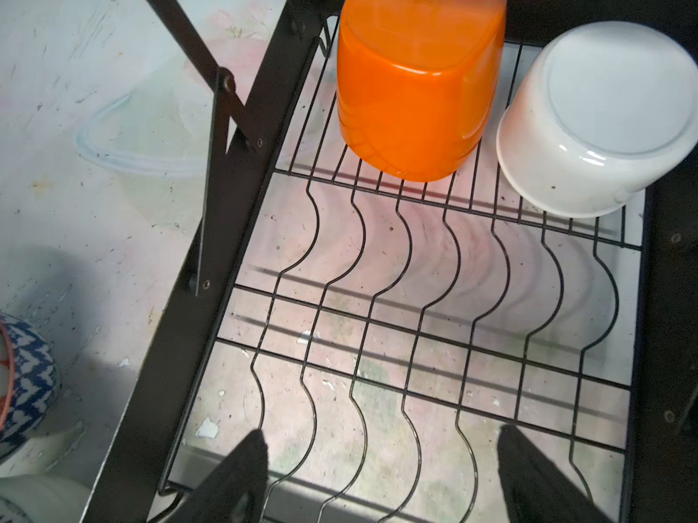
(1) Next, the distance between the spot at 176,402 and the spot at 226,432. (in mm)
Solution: 47 mm
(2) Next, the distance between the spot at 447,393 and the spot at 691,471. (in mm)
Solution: 125 mm
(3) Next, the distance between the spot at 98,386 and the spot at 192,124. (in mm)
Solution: 229 mm
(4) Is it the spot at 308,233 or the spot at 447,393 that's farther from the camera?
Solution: the spot at 308,233
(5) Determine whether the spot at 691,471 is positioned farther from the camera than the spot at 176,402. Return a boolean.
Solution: false
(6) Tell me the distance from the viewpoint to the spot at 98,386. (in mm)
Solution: 250 mm
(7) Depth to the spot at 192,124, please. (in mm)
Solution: 306 mm
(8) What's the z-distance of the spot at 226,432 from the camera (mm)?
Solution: 224 mm
